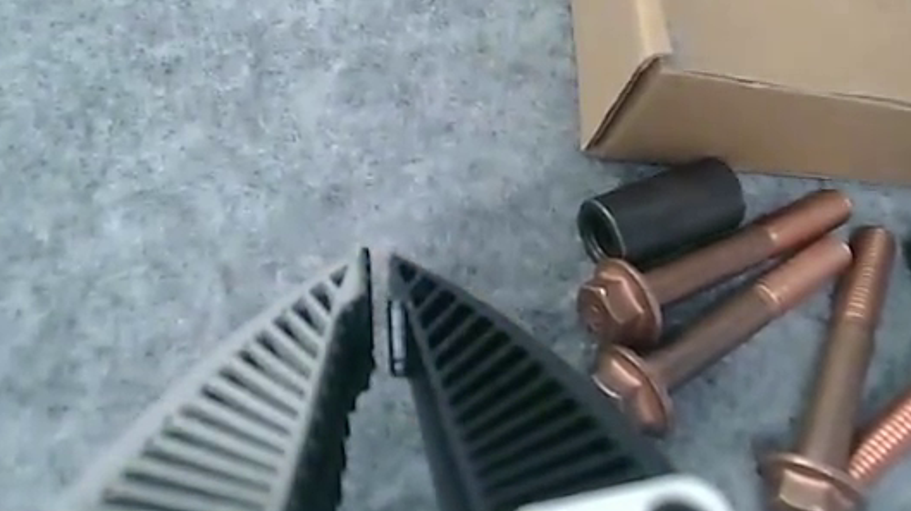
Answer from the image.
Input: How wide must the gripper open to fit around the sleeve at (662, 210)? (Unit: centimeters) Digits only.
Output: 1.9
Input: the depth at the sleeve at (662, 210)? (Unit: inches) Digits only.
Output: 6.7
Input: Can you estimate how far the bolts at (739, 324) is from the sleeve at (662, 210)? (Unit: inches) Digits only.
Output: 1.2
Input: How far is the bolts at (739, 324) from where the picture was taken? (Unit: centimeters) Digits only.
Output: 16.9
